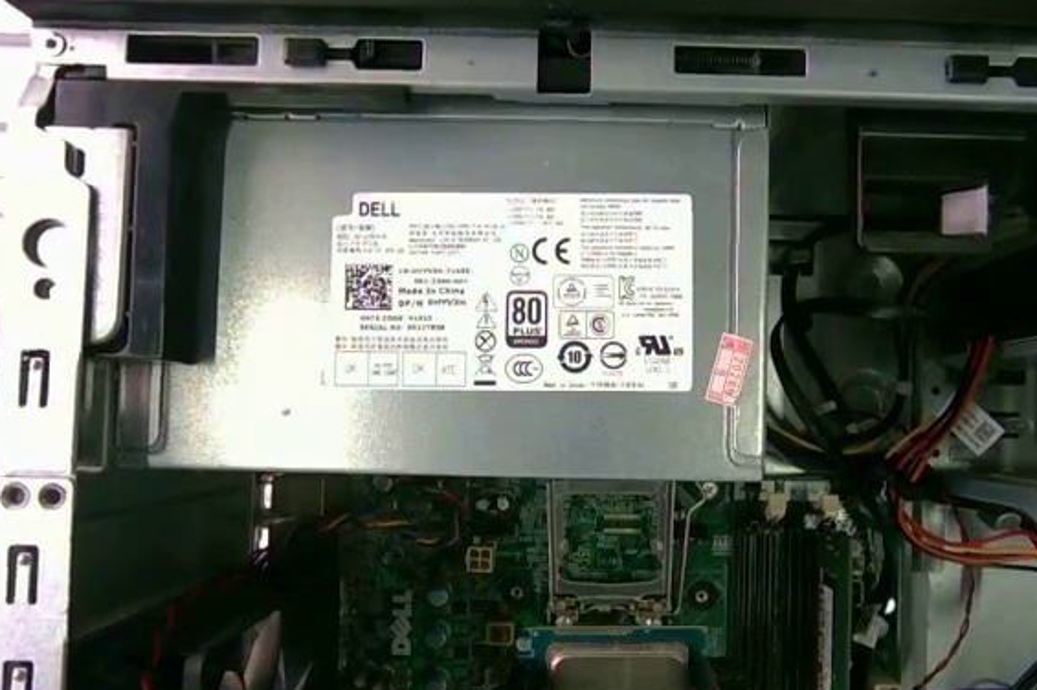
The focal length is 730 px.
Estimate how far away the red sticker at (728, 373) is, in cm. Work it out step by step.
Physical span ≈ 1.5 cm
Opposite edges: (721, 402), (738, 336)
Span in the image = sqrt((738 - 721)^2 + (402 - 336)^2) = 68 px
Depth = focal length * physical span / span in the image = 730 * 1.5 / 68 = 16.1 cm
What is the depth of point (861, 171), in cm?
16.0
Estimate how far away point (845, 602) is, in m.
0.260
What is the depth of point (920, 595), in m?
0.304
